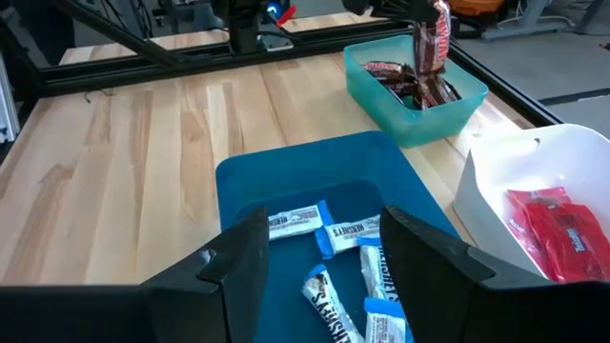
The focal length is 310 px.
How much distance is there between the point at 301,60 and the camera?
58.6 centimetres

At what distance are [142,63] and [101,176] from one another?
26.5 centimetres

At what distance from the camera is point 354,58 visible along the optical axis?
18.07 inches

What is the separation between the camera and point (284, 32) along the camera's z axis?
1.957 ft

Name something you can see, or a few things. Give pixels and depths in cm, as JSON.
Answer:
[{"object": "bar", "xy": [431, 43], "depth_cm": 37.9}]

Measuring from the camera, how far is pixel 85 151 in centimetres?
42.2

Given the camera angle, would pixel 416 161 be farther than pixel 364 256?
Yes

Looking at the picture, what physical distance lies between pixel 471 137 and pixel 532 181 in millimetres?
100

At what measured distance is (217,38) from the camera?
651mm

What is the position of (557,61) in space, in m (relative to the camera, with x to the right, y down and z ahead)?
(1.865, -0.803, 2.261)

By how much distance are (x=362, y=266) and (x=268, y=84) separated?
1.182 ft

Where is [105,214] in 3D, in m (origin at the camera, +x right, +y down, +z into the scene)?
(-0.224, 0.050, 0.348)

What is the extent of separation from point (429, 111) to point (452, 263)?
1.087ft

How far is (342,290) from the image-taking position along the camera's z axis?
0.282 meters

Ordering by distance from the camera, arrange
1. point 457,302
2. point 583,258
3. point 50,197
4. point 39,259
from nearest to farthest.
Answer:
point 457,302 → point 583,258 → point 39,259 → point 50,197

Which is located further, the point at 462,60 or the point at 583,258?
the point at 462,60

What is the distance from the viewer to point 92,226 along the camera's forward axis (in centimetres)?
33.8

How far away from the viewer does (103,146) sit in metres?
0.429
